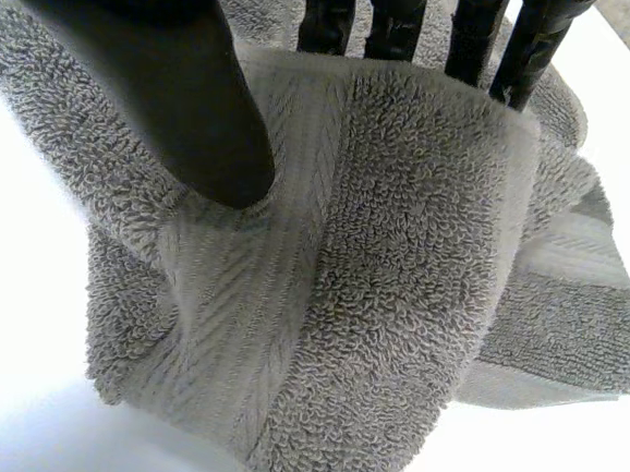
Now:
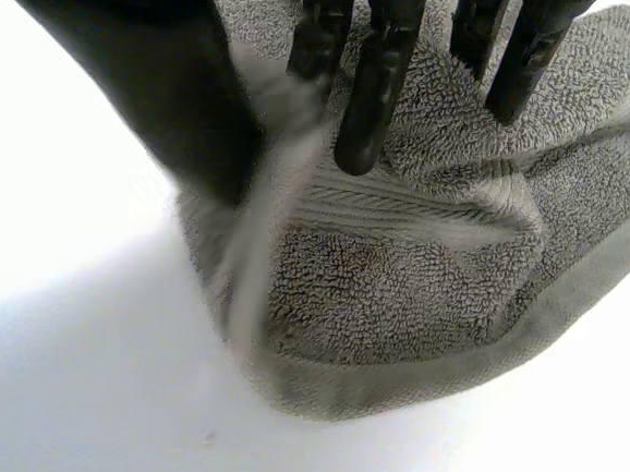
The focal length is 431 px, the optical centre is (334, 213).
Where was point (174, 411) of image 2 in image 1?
out of view
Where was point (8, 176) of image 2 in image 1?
[26, 257]
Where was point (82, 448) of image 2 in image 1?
out of view
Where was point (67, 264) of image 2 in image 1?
[48, 363]
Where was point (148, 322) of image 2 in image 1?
[110, 450]
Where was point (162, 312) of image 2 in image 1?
[128, 441]
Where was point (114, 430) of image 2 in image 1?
out of view
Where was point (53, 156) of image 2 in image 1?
[76, 246]
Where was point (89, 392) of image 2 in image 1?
out of view
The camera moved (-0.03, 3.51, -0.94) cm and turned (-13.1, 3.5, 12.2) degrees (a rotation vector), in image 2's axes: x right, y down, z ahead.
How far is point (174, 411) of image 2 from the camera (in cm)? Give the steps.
Match in image 1: out of view, so can't triangulate
Estimated depth ≈ 27.0 cm
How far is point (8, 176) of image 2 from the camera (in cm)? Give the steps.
Match in image 1: (26, 257)
Lens distortion: small
Without the rotation = (26, 257) rotated by (13.1, -3.5, -12.2) degrees = (-4, 228)
Shift in y = 228 − 176 = 52 px
Pixels from centre = 228 − 213 = 15 px
Depth = (focal length × move down − pixels from centre × move ahead) ÷ shift = (431 × 3.51 − 15 × (-0.94)) ÷ 52 = (1512.81 − (-14.1)) ÷ 52 = 1526.91 ÷ 52 = 29.4 cm
